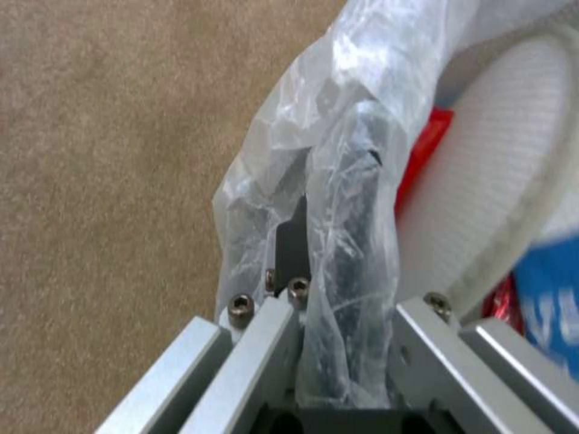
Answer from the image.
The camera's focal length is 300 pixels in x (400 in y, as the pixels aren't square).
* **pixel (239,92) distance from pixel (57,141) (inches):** 11
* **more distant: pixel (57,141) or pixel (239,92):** pixel (239,92)
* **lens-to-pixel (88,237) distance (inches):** 14
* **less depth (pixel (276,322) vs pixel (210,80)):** pixel (276,322)
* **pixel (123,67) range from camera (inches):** 18
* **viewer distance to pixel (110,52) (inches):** 18
